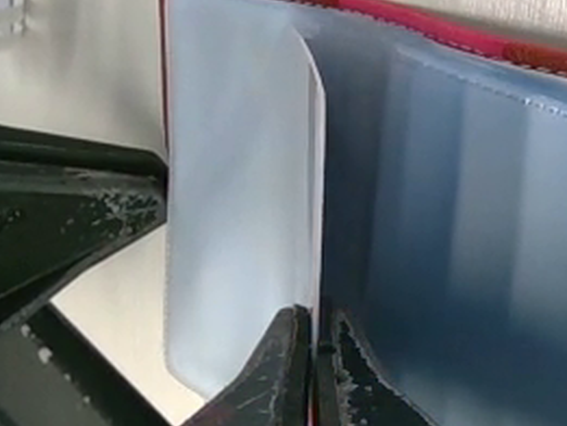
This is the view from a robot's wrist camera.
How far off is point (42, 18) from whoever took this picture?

10.3 inches

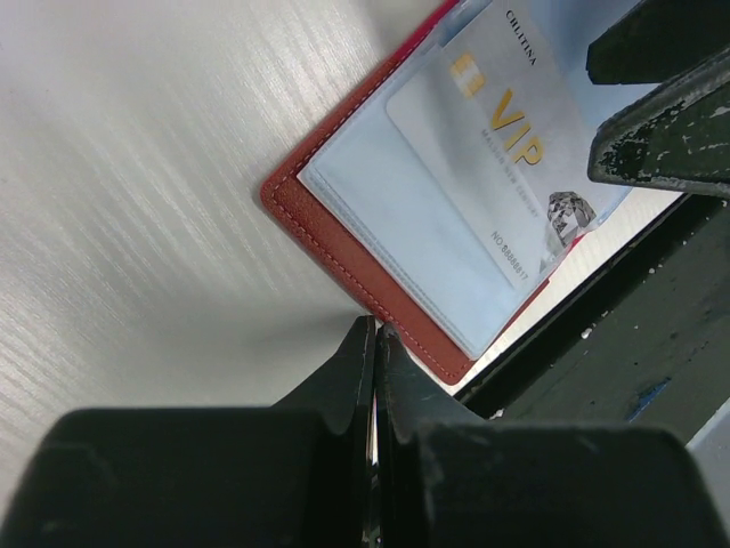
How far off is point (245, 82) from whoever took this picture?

4.7 inches

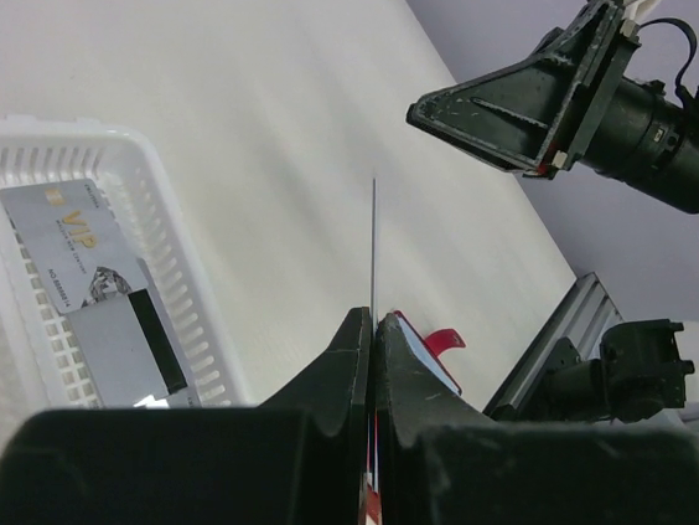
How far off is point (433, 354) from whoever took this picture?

18.1 inches

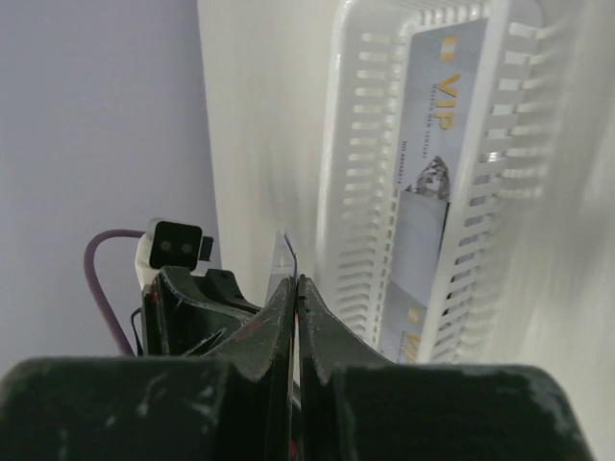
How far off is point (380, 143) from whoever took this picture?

9.3 inches

